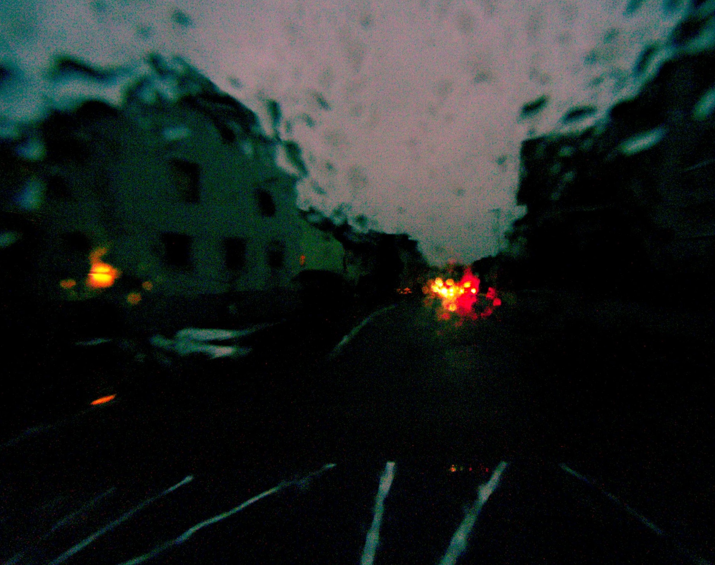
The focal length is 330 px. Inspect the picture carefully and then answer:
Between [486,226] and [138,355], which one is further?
[486,226]

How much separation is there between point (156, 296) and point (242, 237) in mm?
4229

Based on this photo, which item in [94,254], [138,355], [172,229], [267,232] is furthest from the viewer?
[267,232]

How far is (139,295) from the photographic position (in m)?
11.0

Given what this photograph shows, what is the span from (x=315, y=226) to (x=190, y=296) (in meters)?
22.1

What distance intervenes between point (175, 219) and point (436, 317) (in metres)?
11.8

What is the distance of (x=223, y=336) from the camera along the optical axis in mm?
10277

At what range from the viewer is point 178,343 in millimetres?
9510

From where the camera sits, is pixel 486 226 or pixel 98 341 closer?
pixel 98 341

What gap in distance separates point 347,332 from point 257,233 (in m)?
6.32

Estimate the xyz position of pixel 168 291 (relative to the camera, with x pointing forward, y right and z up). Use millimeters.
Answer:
(11837, -6195, -307)

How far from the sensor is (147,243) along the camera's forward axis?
446 inches

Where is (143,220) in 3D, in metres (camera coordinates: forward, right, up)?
(11.26, -6.59, 1.93)

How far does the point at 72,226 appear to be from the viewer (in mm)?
11489

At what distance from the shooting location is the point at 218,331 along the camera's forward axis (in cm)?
1086

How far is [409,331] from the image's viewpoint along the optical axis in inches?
464

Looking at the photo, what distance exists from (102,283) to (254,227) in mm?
5871

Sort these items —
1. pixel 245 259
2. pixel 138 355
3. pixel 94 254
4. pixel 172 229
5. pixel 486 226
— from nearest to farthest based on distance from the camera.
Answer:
pixel 138 355
pixel 94 254
pixel 172 229
pixel 245 259
pixel 486 226

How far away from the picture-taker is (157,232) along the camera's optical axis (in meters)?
11.6

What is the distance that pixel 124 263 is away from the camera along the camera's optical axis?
10.7 metres

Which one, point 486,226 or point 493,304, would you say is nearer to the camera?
point 493,304

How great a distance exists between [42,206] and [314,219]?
23949mm

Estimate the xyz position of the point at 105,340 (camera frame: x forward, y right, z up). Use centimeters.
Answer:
(1035, -715, -168)
